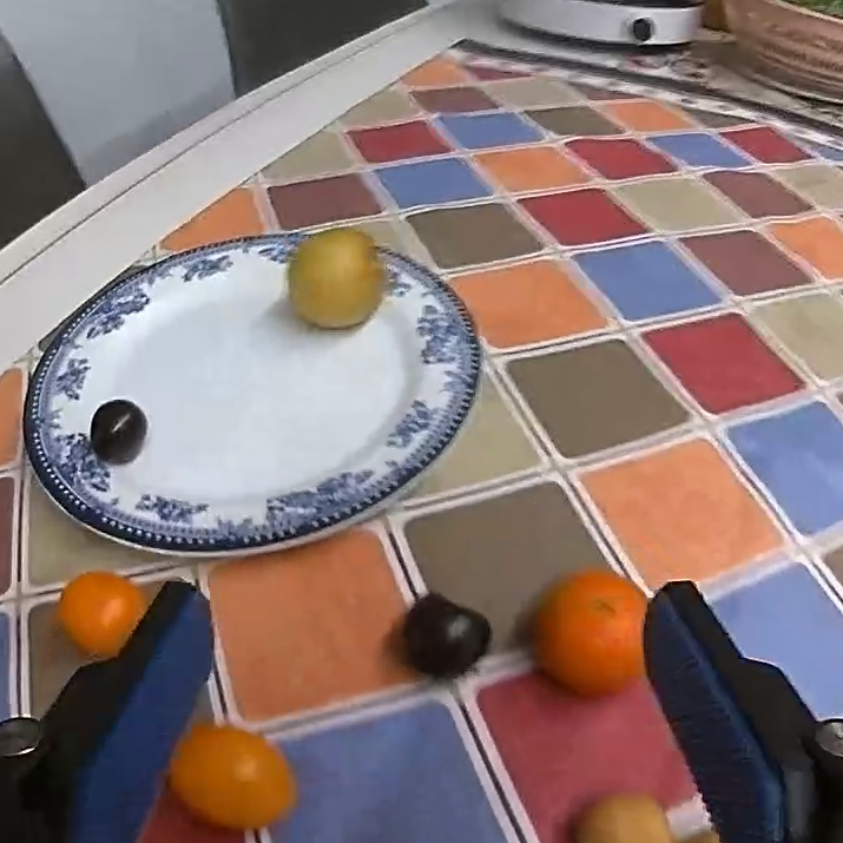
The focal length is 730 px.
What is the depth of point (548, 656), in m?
0.219
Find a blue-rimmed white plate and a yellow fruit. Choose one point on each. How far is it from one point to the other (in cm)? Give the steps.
Blue-rimmed white plate: at (230, 420), depth ~ 31.7 cm
Yellow fruit: at (336, 278), depth ~ 33.5 cm
Difference across the image ~ 8.0 cm
Depth difference = 33.5 - 31.7 = 1.8 cm
Distance = sqrt(difference across the image**2 + depth difference**2) = sqrt(8.0**2 + 1.8**2) = 8.2 cm
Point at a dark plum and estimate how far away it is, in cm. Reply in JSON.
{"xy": [120, 429], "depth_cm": 28.6}
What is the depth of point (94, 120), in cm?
100.3
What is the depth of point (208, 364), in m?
0.343
